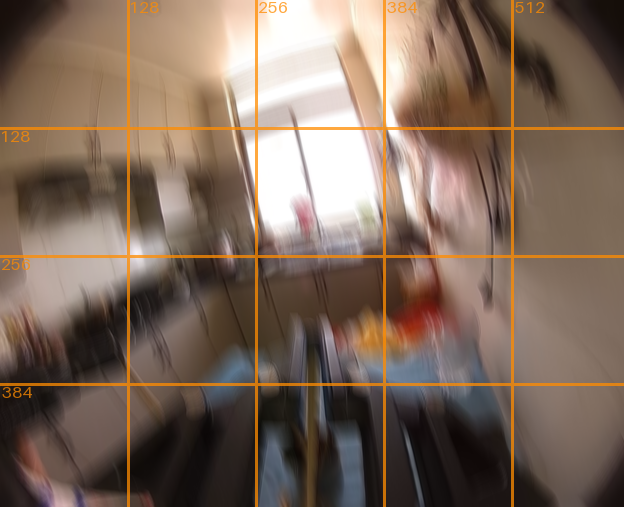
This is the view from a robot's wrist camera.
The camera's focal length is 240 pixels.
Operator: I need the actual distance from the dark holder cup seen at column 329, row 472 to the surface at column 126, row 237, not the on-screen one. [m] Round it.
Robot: 1.9 meters
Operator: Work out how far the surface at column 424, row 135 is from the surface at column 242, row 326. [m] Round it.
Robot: 1.8 meters
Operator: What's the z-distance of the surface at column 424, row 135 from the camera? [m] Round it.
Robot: 0.4 meters
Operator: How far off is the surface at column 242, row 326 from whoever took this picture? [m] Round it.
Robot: 1.8 meters
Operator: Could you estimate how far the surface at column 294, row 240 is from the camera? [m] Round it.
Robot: 2.2 meters
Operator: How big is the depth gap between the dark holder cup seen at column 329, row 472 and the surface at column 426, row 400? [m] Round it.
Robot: 0.2 meters
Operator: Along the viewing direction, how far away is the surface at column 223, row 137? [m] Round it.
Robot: 2.0 meters
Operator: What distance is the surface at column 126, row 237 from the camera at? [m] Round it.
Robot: 1.4 meters
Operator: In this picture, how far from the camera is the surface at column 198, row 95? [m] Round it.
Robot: 1.7 meters
